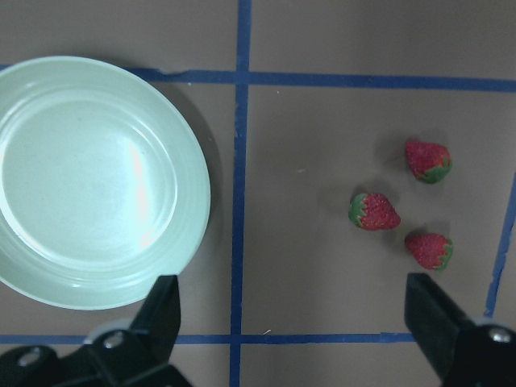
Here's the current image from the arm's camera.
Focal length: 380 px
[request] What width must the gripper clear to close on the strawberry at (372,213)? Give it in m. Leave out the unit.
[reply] 0.035
